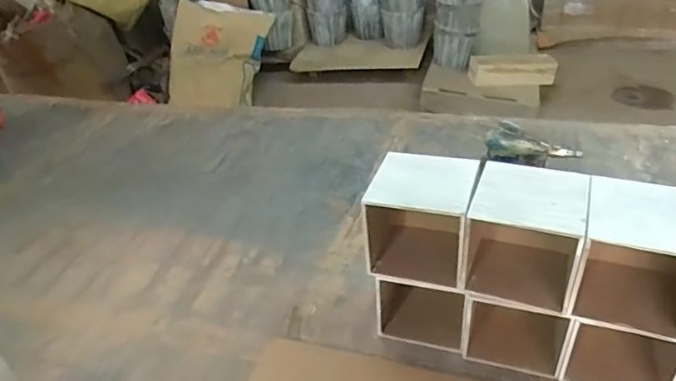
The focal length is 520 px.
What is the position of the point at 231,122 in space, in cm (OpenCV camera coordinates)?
(-27.1, -17.2, 132.2)

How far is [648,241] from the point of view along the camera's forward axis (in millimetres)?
478

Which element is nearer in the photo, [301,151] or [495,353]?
[495,353]

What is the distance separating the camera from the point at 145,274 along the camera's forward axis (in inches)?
33.98

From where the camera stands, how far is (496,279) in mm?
592

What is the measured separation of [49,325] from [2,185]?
543mm

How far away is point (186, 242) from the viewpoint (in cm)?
91.5

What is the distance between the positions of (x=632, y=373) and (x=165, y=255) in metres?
0.715

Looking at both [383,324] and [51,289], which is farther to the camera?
[51,289]

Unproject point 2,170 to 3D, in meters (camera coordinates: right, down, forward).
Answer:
(-0.822, -0.050, 1.260)

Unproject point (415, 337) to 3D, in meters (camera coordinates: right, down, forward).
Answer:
(0.103, 0.196, 0.687)

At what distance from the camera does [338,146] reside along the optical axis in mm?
1139

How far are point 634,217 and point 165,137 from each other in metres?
1.081

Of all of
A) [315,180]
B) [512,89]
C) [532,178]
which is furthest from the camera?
[512,89]

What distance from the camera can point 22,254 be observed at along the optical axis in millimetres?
984

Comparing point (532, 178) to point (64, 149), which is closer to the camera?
point (532, 178)

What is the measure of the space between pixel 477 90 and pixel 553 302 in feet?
6.786

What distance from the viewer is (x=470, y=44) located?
2.722 m

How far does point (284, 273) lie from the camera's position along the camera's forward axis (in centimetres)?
80.8

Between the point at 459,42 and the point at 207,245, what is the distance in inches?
85.58

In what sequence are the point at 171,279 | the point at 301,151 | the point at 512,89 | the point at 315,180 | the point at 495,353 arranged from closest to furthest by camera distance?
the point at 495,353, the point at 171,279, the point at 315,180, the point at 301,151, the point at 512,89

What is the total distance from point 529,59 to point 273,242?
2.141 metres

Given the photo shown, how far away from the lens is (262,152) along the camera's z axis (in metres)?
1.175
